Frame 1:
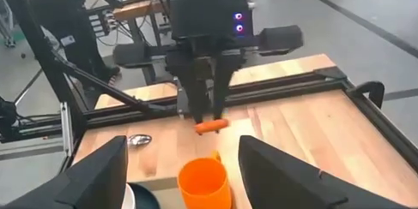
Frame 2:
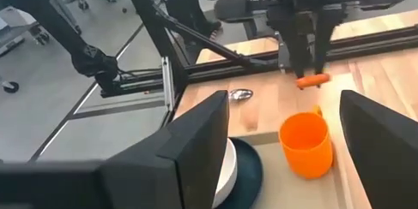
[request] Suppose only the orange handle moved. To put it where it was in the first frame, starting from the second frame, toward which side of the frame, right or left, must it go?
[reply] left
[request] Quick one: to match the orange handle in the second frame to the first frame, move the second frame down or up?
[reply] down
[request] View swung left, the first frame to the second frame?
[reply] yes
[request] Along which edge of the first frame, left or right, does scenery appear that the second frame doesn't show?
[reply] right
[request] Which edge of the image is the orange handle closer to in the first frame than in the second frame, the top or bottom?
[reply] bottom
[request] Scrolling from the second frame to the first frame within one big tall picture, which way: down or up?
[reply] up
